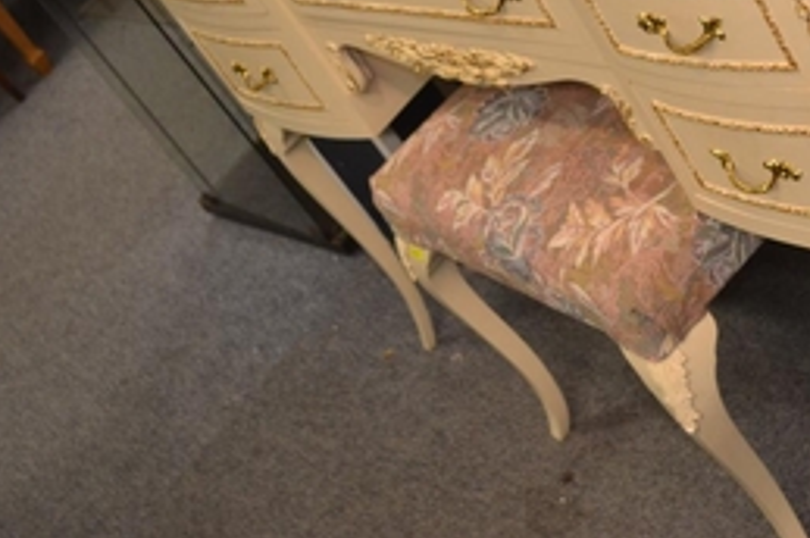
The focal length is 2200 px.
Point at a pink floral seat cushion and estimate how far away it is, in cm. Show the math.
Position in the image: (561, 211)
Endpoints: (411, 139), (720, 289)
Size in the image = sqrt((720 - 411)^2 + (289 - 139)^2) = 343 px
Physical size ≈ 41.8 cm
Distance = focal length * physical size / size in the image = 2200 * 41.8 / 343 = 268.1 cm
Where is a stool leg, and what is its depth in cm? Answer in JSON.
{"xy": [723, 433], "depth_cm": 258.9}
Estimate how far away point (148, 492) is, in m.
3.423
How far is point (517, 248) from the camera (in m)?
2.671
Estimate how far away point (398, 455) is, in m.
3.247
